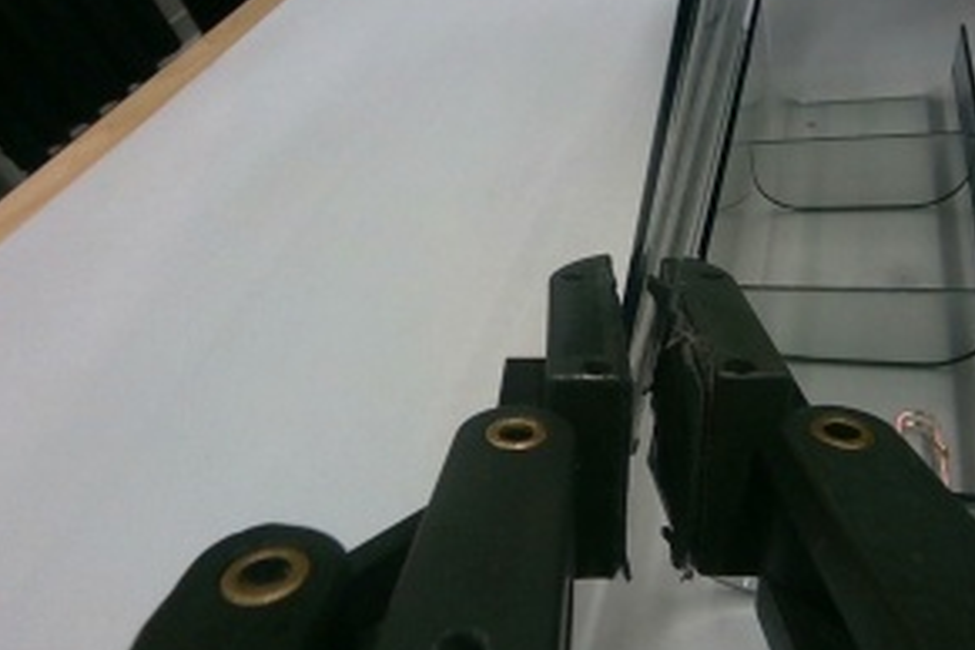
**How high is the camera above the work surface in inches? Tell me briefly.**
It's 5.8 inches up.

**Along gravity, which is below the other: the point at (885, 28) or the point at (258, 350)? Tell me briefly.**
It's the point at (258, 350).

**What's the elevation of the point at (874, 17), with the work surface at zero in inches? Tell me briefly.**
It's 1.2 inches up.

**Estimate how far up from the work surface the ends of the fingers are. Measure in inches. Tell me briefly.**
The tips are 2.5 inches up.

